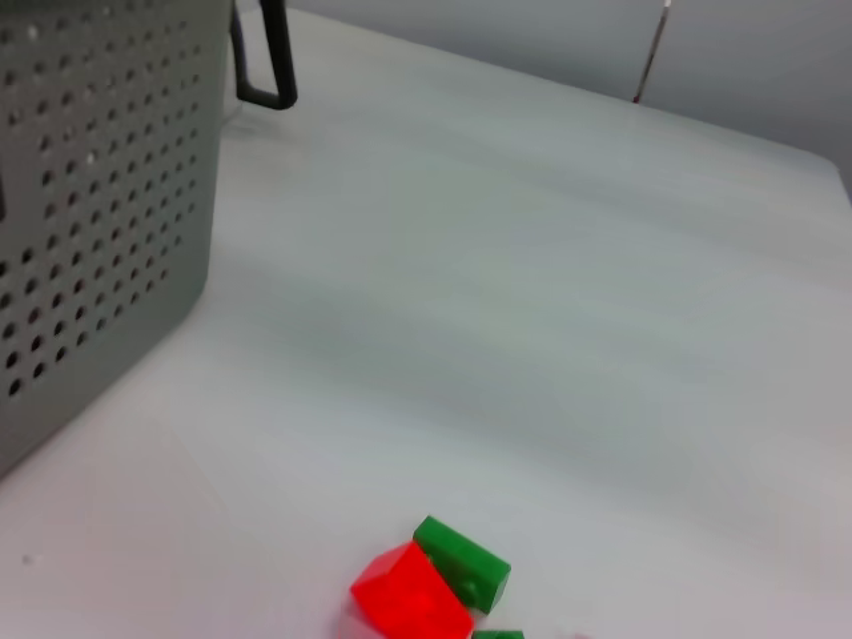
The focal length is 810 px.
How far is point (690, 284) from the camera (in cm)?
48.2
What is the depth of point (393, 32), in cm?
88.1
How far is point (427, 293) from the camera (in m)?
0.415
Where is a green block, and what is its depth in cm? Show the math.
Pixel: (471, 571)
Opposite edges: (414, 540), (500, 593)
Size in the image = sqrt((500 - 414)^2 + (593 - 540)^2) = 101 px
Actual size: about 3.1 cm
Depth = focal length * actual size / size in the image = 810 * 3.1 / 101 = 24.9 cm
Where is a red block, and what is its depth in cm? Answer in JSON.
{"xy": [401, 593], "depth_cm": 23.5}
